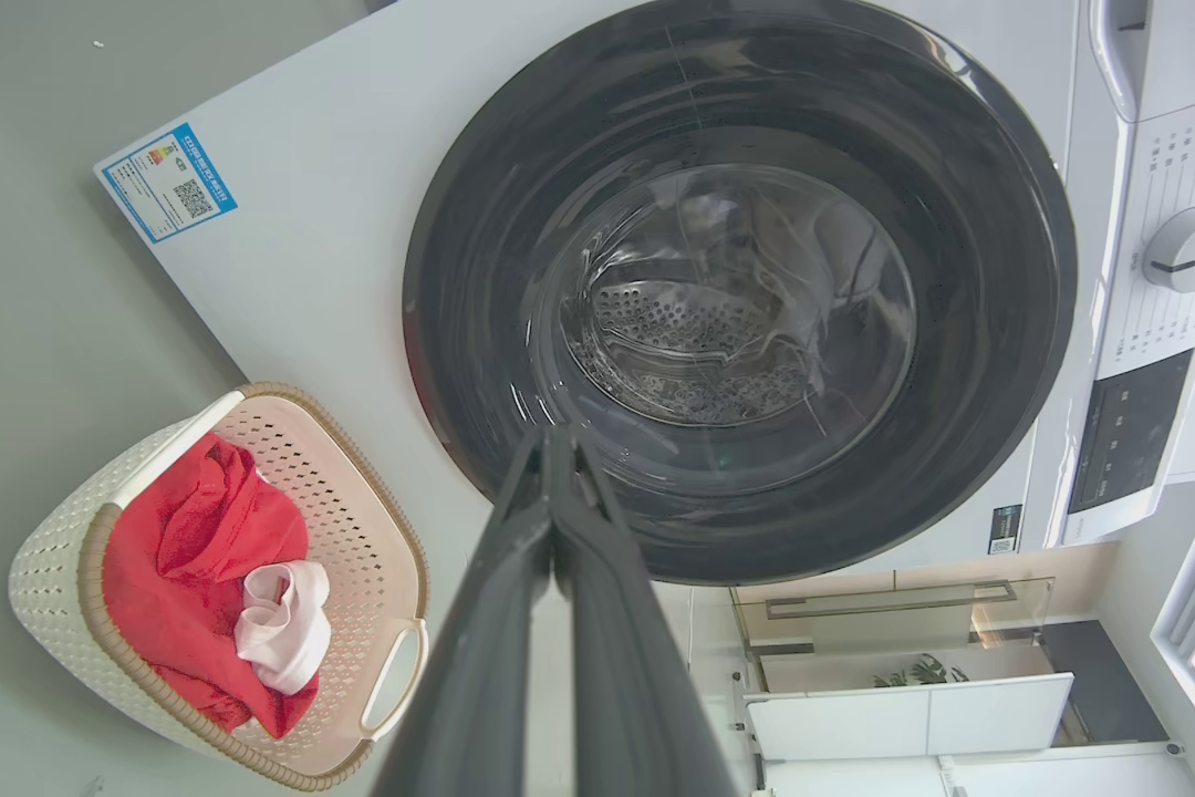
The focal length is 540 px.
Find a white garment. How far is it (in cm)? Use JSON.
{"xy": [284, 629], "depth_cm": 47.2}
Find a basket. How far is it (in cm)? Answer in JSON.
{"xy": [269, 418], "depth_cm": 47.5}
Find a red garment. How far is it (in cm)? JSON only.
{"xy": [210, 524], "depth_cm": 44.8}
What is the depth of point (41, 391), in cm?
40.4
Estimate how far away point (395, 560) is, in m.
0.56
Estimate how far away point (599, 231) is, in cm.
42.9
